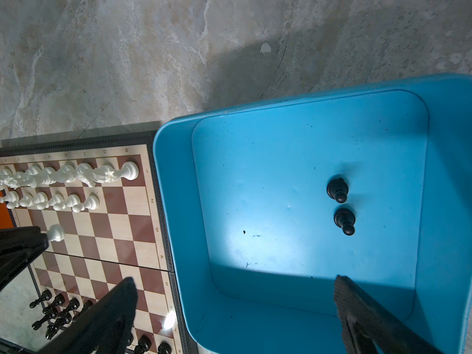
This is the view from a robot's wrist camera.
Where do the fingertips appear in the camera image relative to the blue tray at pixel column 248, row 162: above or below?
Below

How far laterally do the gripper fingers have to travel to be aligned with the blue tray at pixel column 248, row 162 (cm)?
1.6 centimetres right

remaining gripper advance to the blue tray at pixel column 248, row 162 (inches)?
4.1 inches

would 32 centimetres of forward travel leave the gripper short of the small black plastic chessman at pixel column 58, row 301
No

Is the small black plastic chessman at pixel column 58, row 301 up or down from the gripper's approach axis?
Down

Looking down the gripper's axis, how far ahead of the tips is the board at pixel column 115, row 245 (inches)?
4.8 inches

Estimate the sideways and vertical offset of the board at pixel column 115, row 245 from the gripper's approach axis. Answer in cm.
14.4 centimetres left, 9.6 centimetres down

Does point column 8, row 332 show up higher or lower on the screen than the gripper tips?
Lower

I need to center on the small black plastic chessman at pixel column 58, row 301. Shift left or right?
Left

